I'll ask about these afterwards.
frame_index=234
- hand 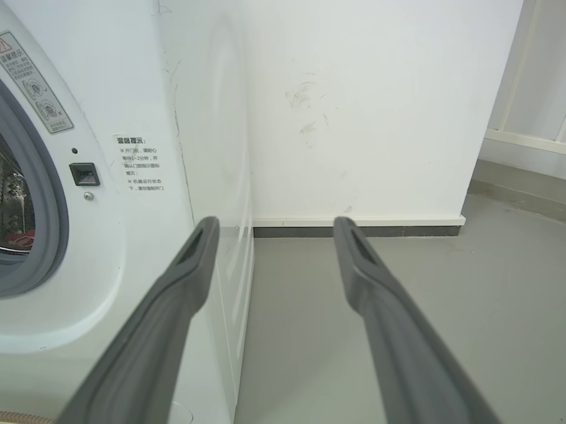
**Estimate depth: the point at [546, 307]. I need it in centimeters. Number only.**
73.3

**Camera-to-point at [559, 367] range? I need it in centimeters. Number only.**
58.9

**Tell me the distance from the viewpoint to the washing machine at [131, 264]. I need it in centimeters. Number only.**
28.8

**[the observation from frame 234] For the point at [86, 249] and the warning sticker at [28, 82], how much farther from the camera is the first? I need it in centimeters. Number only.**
8.6

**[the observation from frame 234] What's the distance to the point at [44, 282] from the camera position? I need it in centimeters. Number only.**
33.2

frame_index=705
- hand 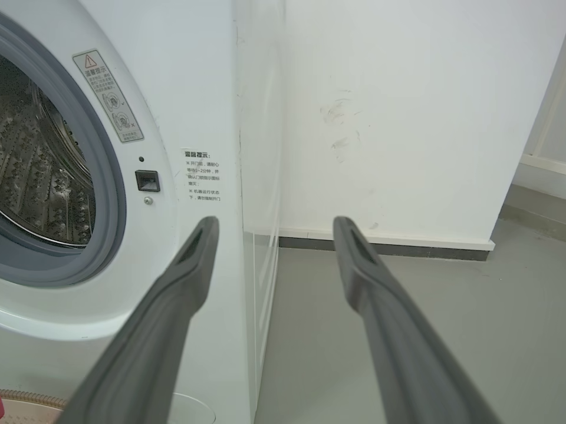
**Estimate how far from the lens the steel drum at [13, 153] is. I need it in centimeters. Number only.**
57.8

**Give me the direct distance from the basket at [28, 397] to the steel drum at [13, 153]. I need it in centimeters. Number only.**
47.8

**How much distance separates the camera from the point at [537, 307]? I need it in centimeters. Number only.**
80.1

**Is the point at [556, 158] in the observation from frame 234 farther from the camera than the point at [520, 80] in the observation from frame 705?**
Yes

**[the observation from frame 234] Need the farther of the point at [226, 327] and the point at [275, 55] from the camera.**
point at [275, 55]

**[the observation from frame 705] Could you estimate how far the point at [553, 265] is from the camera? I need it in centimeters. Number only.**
95.9

